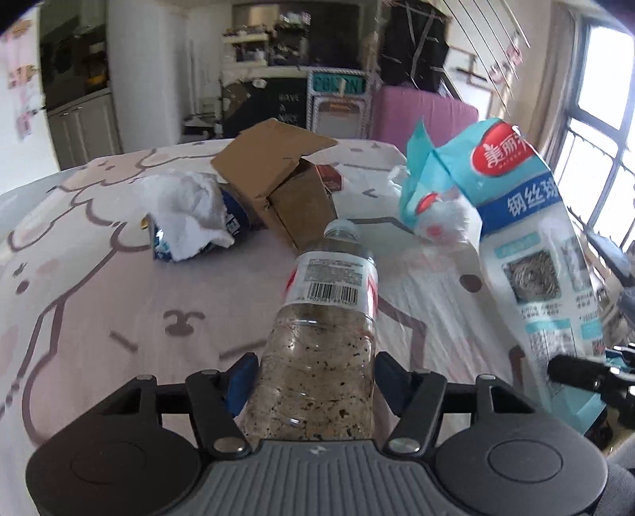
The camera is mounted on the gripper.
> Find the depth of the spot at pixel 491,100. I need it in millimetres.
Around 1653 millimetres
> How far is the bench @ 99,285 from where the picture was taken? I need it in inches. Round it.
Around 9 inches
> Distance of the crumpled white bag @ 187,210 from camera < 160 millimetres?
No
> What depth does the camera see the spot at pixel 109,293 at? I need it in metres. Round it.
Around 0.22 metres
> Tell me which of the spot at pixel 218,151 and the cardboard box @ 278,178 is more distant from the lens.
The spot at pixel 218,151
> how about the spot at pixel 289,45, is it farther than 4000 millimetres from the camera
No
